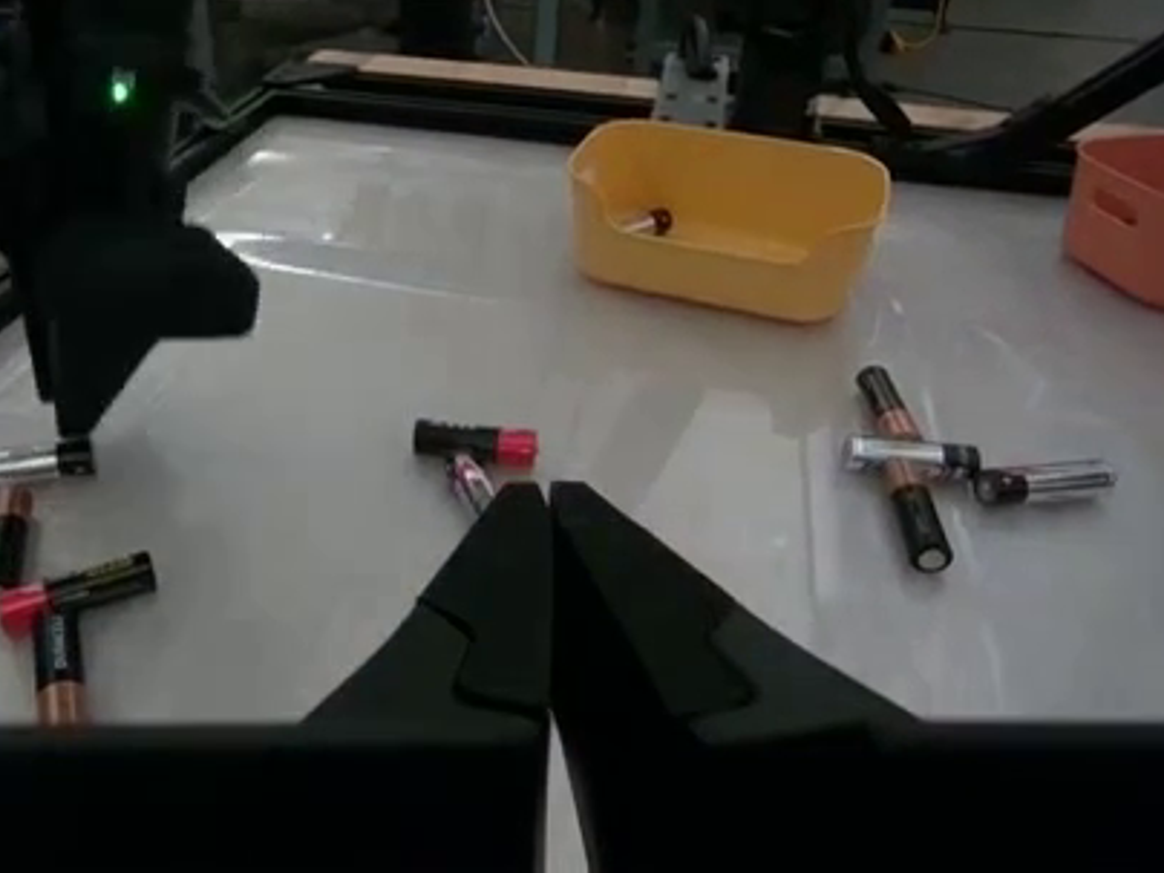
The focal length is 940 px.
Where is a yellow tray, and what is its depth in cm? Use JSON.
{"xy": [776, 200], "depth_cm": 51.3}
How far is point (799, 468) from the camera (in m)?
0.37
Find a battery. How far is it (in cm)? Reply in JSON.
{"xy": [1058, 482], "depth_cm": 35.5}
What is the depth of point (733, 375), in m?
0.43
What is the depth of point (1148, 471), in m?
0.37
